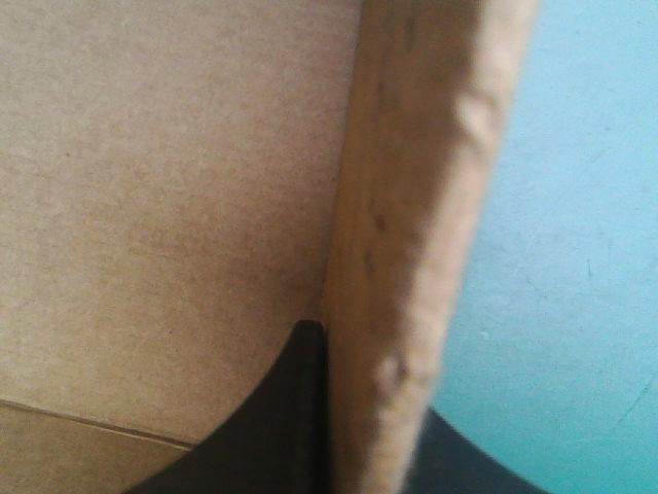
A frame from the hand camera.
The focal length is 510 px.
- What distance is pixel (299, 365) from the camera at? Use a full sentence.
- Pixel (299, 365) is at a depth of 3.7 inches.
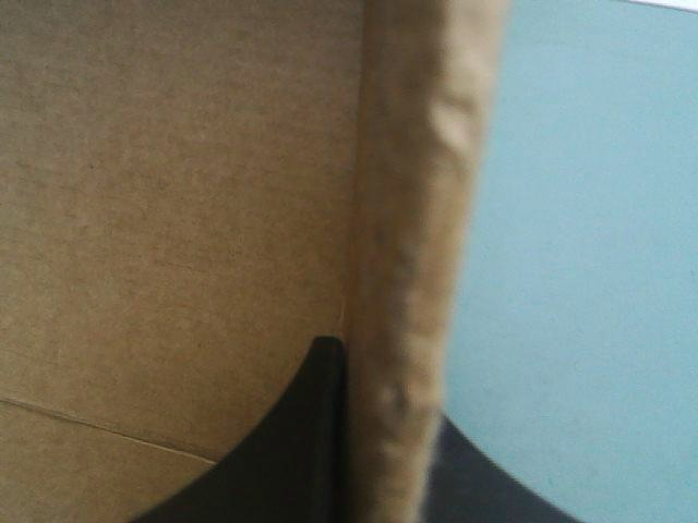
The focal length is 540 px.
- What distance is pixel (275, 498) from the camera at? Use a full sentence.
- Pixel (275, 498) is at a depth of 2.5 inches.
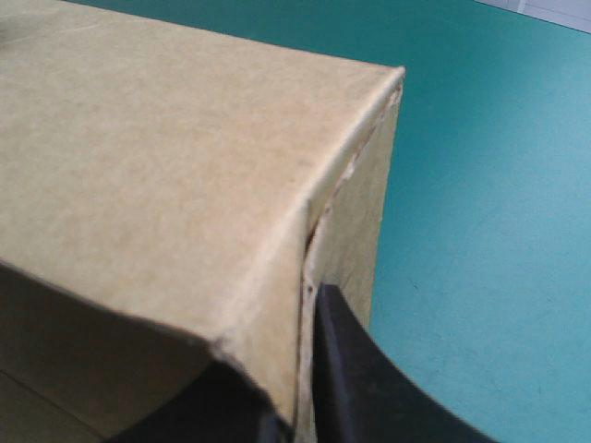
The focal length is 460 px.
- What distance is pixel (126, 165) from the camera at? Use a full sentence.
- Pixel (126, 165) is at a depth of 4.2 inches.
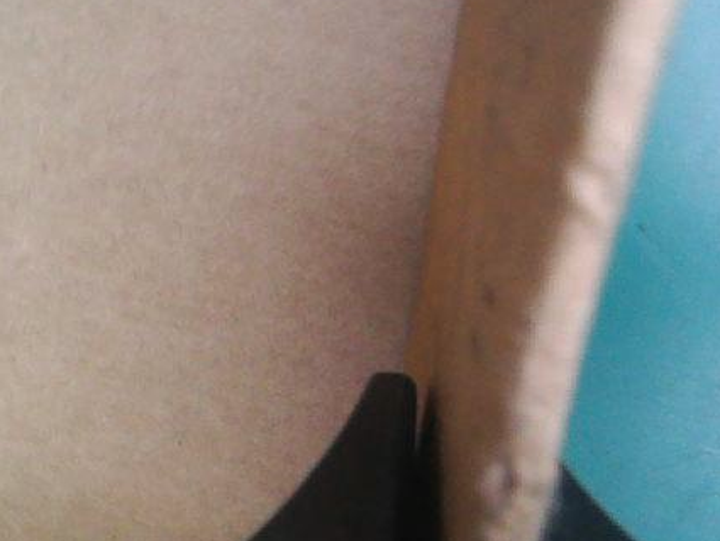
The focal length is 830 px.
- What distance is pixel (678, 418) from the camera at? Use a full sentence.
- Pixel (678, 418) is at a depth of 6.3 inches.
